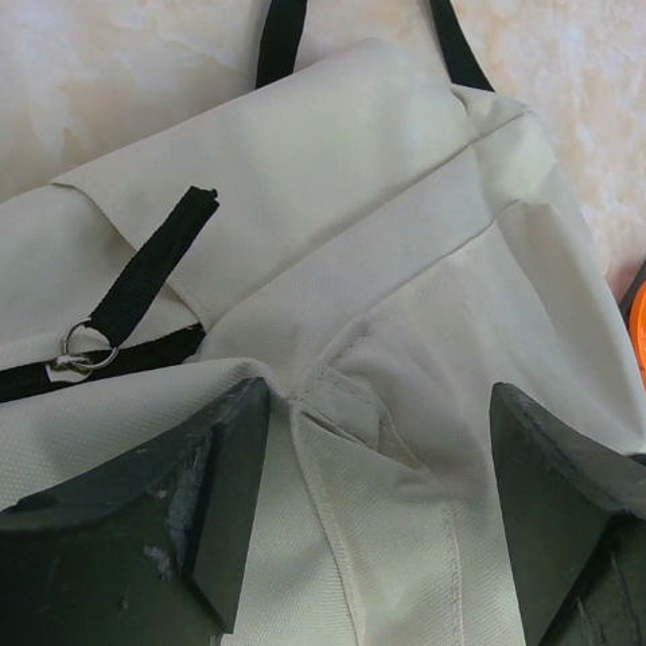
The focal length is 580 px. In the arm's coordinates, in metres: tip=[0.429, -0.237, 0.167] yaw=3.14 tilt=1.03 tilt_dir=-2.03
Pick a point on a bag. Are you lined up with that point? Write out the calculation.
Bag: at (372, 238)
Going straight down, the gripper lands at: (349, 394)
Error right in the image: about 0.028 m
Error up in the image: about 0.048 m
Image right, in the arm's axes = (cos(yaw), sin(yaw)) = (cos(3.14), sin(3.14)) = (-1.000, 0.002)
Image up, in the arm's axes = (-sin(yaw), cos(yaw)) = (-0.002, -1.000)
Move = error right * image right + error up * image up = 0.028 * (-1.000, 0.002) + 0.048 * (-0.002, -1.000) = (-0.028, -0.048) m
New position = tip + move = (0.429, -0.237) + (-0.028, -0.048) = (0.401, -0.285) m
Distance to move = sqrt((-0.028)^2 + (-0.048)^2) = 0.056 m
Lined up (within 0.02 m)? 0.056 >= 0.02, so no
